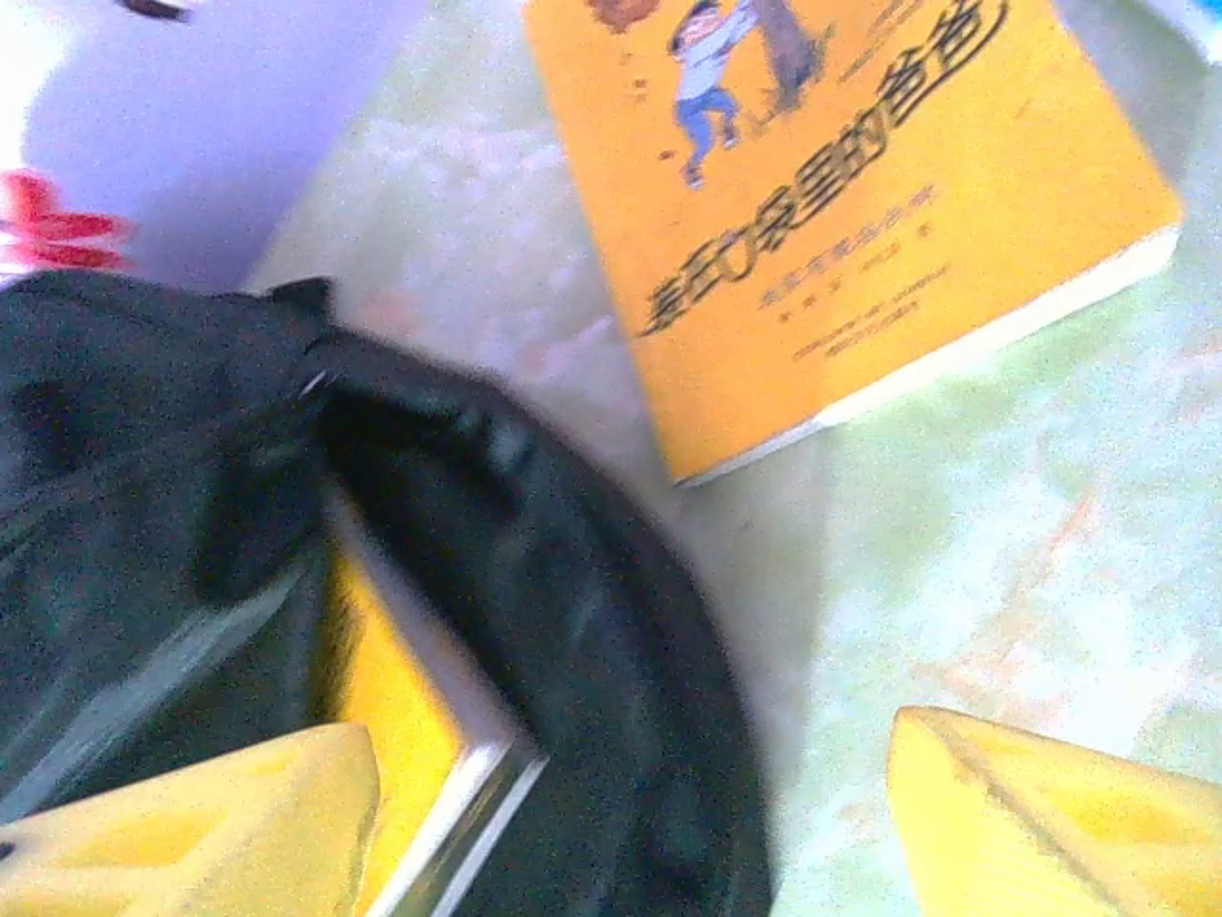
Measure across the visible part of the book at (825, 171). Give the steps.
True size ≈ 15.2 cm
Edges: (599, 246), (1103, 80)
Size in pixels = √((1103 − 599)² + (246 − 80)²) = 531 px
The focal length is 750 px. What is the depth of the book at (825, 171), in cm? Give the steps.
Distance from the camera = focal length × true size / size in pixels = 750 × 15.2 / 531 = 21.5 cm
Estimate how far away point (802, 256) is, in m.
0.213
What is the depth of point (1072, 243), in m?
0.168
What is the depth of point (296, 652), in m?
0.250
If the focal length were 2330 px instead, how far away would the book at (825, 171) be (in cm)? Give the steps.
Distance from the camera = focal length × true size / size in pixels = 2330 × 15.2 / 531 = 66.7 cm
